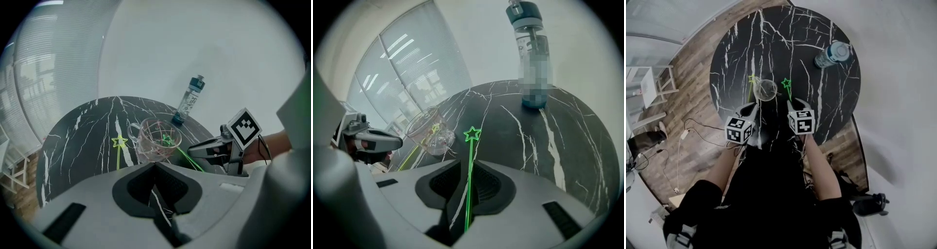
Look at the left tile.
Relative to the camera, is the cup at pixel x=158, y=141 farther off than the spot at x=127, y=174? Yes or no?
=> yes
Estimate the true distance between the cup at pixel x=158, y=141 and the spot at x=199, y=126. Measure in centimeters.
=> 40.6 cm
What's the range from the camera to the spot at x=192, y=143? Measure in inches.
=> 11.7 in
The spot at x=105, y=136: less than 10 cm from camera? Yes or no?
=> no
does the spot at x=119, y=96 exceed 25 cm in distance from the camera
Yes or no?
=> yes
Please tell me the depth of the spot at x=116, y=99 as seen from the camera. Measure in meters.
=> 0.412 m
